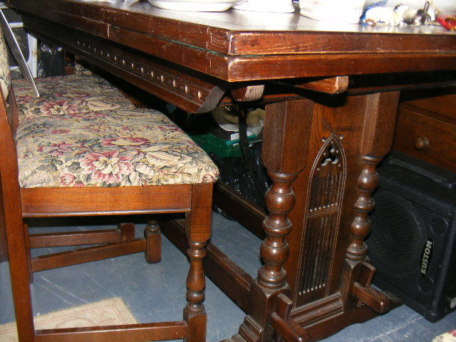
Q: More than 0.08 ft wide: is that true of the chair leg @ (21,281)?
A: Yes.
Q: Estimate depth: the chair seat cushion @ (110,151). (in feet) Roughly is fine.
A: 5 ft.
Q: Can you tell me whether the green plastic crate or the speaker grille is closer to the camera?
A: The speaker grille.
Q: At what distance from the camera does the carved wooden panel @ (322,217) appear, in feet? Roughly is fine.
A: 6 ft.
